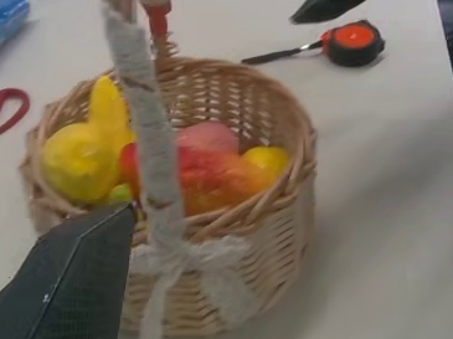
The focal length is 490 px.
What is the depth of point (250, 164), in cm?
31.9
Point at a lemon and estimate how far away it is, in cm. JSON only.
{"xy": [78, 157], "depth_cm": 32.8}
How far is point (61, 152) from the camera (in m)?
0.324
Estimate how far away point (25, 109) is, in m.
0.525
